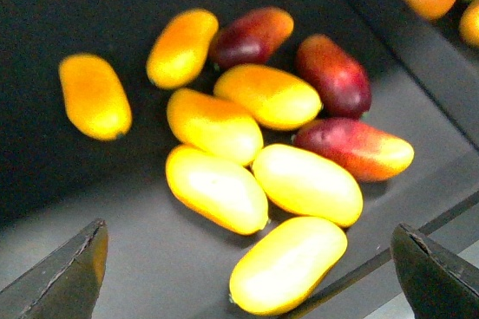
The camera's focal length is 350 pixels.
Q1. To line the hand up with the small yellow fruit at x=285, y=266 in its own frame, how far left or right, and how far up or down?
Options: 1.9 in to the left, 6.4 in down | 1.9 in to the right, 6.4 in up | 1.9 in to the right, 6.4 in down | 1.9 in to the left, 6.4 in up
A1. 1.9 in to the right, 6.4 in down

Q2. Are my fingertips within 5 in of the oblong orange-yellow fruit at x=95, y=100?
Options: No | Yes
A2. No

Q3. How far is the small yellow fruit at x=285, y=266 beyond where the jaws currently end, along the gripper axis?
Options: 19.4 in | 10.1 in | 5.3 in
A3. 5.3 in

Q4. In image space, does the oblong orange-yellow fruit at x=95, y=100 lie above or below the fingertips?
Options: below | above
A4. above

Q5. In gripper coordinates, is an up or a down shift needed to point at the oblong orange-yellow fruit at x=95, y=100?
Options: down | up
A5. down

